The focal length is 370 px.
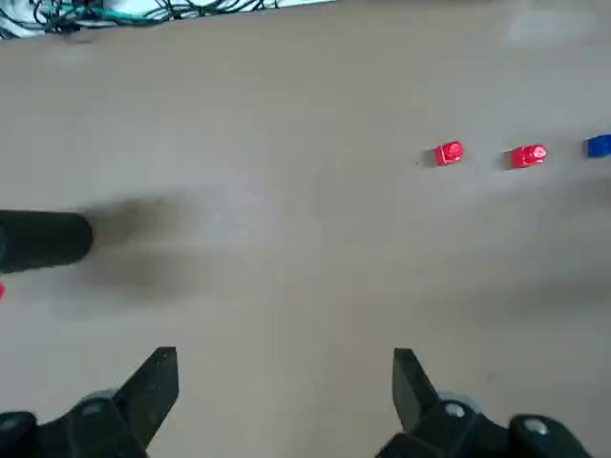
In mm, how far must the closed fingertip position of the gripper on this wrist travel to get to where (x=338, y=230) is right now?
511

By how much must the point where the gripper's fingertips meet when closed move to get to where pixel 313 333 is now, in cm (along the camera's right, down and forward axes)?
(2.0, 12.8, 51.1)

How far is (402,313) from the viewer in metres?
0.660

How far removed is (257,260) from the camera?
2.185 ft

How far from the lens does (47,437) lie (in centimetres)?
9.5

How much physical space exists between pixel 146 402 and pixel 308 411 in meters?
0.624

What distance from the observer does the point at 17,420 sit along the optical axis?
9.3 centimetres

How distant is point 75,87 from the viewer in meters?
0.663

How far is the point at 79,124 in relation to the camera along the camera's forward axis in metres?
0.665

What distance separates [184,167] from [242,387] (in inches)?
16.30

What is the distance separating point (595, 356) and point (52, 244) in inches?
36.69

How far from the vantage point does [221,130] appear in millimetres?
658

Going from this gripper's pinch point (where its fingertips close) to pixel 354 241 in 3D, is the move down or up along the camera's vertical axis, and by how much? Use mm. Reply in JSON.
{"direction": "up", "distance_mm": 37}

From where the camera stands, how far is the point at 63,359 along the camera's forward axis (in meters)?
0.684

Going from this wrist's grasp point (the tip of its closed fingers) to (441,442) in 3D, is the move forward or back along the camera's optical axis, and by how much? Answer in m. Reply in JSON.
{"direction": "back", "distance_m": 0.074}

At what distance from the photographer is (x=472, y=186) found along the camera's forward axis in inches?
25.47

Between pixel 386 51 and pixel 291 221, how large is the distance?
341 mm

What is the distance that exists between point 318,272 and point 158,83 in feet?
1.451

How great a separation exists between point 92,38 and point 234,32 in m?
0.258

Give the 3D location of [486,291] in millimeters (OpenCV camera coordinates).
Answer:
(318, 102, 654)

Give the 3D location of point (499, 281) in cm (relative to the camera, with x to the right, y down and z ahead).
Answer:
(34.1, 8.5, 65.3)

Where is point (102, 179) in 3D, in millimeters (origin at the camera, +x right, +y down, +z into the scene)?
(-371, -99, 668)
